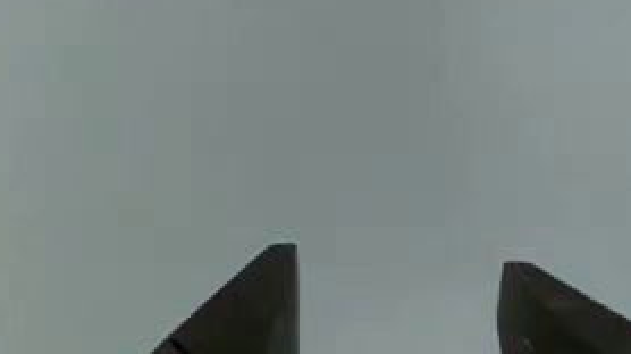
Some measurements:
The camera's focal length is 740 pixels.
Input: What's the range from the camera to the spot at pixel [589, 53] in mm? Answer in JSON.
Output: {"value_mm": 182}
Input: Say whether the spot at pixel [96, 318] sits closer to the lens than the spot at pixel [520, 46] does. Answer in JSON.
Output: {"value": false}
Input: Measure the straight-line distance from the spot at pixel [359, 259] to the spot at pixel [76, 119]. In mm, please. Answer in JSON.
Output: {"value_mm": 88}
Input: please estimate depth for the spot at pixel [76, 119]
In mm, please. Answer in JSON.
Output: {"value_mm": 206}
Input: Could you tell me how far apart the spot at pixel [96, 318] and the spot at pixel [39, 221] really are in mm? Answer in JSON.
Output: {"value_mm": 33}
